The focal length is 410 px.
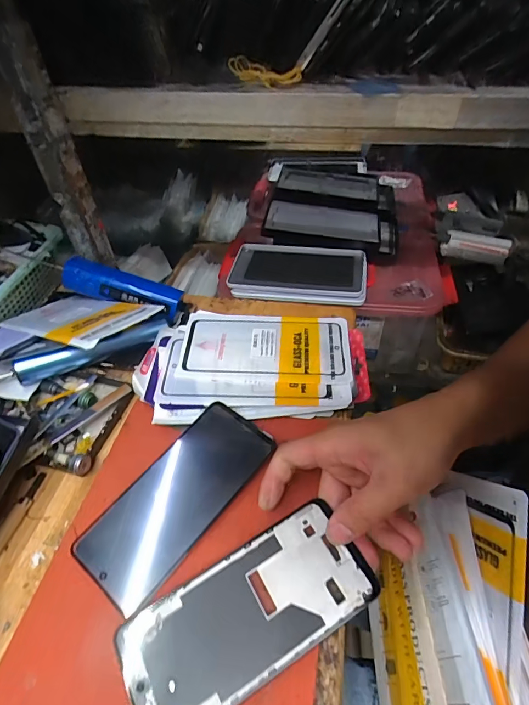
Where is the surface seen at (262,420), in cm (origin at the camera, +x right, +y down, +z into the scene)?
(-0.2, 6.3, 37.8)

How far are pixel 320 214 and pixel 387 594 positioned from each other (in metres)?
0.486

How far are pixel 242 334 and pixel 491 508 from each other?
27.2cm

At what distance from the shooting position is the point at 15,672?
26.5 centimetres

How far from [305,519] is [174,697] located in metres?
0.131

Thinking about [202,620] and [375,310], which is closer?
[202,620]

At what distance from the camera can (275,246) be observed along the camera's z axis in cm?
59.2

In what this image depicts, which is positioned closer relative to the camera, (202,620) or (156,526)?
(202,620)

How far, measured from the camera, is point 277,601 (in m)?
0.273

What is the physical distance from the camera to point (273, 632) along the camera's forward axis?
26.3cm

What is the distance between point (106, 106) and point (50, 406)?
0.937 feet

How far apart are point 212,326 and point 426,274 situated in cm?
31.4

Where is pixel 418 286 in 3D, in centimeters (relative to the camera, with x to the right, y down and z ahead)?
(20.7, -8.9, 54.4)

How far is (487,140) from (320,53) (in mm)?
152

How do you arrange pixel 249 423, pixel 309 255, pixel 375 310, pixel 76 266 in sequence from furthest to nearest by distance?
pixel 309 255, pixel 375 310, pixel 76 266, pixel 249 423

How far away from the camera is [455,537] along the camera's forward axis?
1.071 feet

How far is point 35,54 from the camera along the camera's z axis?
0.340m

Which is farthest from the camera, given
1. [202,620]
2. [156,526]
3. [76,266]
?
[76,266]

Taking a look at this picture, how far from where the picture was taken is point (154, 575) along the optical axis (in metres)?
0.296

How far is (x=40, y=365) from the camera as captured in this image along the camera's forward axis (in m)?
0.391

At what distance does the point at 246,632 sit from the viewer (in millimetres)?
264

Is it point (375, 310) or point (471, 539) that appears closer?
point (471, 539)

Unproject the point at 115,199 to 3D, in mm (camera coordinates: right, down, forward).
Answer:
(-300, -307, 821)
